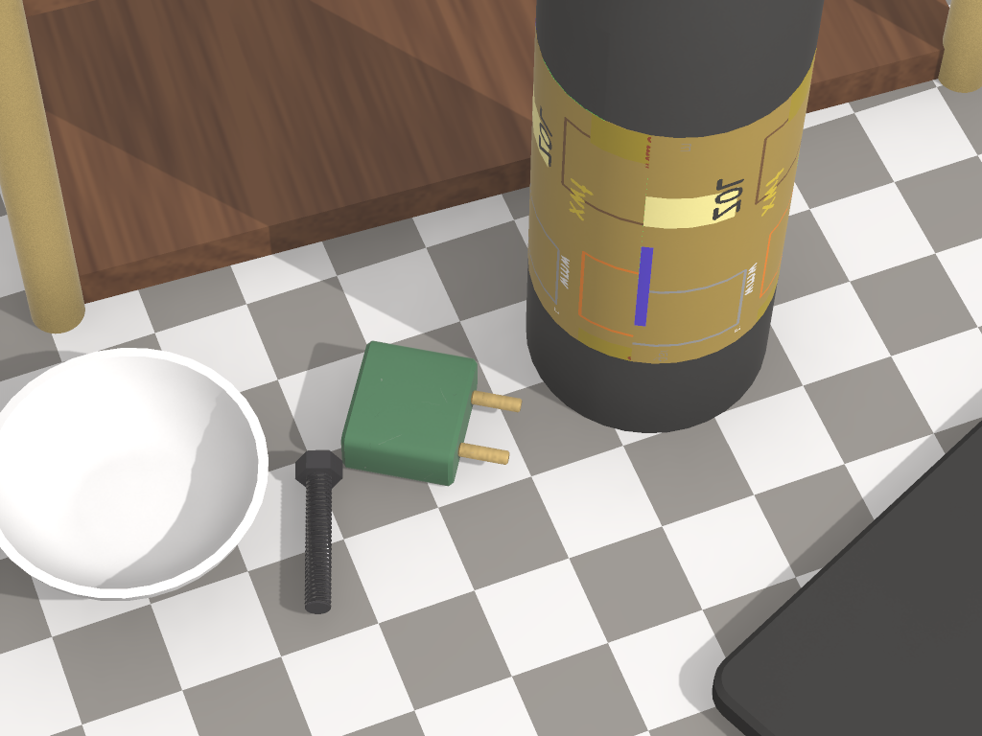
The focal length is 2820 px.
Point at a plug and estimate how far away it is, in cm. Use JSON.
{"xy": [416, 414], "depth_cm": 84.9}
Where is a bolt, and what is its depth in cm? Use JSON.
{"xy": [318, 523], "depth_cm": 83.9}
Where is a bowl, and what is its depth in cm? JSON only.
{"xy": [128, 473], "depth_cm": 85.4}
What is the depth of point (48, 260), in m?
0.852
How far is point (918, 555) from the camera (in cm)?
83.2
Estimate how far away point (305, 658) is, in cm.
82.6
